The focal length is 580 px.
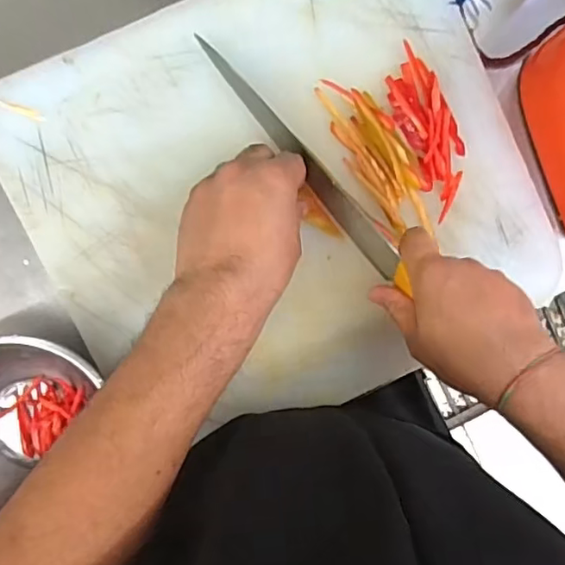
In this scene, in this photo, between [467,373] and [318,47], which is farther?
[318,47]

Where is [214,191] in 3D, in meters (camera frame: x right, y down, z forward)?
(-0.044, -0.058, 0.384)

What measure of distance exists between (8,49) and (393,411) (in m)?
0.503

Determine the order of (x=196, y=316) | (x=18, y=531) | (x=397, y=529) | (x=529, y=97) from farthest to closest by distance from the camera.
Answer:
1. (x=529, y=97)
2. (x=196, y=316)
3. (x=18, y=531)
4. (x=397, y=529)

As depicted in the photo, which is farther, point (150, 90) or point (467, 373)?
point (150, 90)

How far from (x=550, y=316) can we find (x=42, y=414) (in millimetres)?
1282

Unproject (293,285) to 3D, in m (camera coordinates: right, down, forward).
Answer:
(0.010, 0.004, 0.475)

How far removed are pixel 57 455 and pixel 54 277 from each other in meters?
0.189

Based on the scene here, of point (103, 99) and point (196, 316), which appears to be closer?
point (196, 316)

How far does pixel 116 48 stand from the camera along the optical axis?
1.548 feet

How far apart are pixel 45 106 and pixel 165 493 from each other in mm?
313

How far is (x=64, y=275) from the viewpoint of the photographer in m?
0.461

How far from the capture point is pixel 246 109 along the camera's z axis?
0.480 metres

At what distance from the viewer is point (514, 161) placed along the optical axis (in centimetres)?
49.5

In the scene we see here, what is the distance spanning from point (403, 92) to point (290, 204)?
17.7cm

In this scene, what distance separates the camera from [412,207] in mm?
484

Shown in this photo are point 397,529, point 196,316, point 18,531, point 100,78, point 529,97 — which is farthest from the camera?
point 529,97

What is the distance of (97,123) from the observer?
469 mm

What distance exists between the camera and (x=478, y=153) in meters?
0.491

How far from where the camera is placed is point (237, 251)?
36.3 cm

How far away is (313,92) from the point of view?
482mm

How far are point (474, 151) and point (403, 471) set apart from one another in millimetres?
297

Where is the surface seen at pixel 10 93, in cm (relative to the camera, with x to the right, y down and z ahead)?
(-20.7, -14.2, 46.4)
